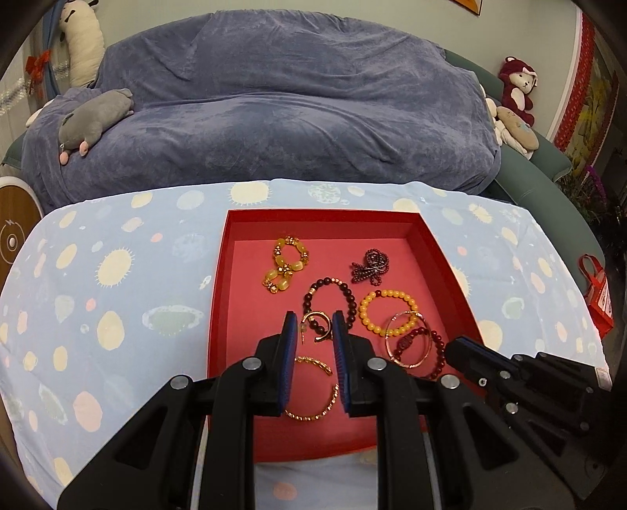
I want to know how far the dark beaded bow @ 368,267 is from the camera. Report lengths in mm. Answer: 277
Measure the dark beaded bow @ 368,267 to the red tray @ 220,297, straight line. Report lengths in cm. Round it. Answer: 17
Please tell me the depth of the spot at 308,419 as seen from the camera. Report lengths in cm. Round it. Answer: 17
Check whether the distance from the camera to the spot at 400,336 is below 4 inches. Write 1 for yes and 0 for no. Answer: 0
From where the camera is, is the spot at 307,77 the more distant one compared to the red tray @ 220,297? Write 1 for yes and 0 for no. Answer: 1
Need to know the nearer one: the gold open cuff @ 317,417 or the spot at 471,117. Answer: gold open cuff @ 317,417
